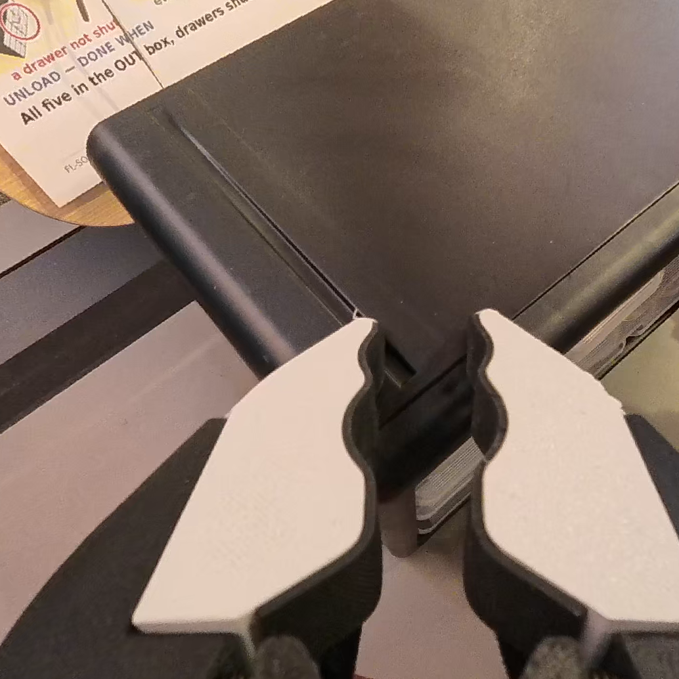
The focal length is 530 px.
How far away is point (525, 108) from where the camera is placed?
0.175m

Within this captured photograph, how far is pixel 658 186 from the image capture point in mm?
154

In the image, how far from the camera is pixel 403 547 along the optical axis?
246 mm

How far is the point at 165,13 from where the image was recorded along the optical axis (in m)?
0.246

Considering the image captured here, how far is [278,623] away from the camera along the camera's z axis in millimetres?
64

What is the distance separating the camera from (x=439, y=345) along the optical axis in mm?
141

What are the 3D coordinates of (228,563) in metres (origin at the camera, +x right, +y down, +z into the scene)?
(-0.013, 0.029, 0.070)

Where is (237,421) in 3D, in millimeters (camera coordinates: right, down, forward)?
(-16, 15, 96)

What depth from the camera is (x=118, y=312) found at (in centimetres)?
42.8

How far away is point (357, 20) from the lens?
20.5 cm

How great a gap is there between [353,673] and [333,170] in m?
0.270

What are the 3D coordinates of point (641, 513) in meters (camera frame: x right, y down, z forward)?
(0.043, 0.025, 0.067)

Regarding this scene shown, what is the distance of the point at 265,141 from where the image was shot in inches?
7.20
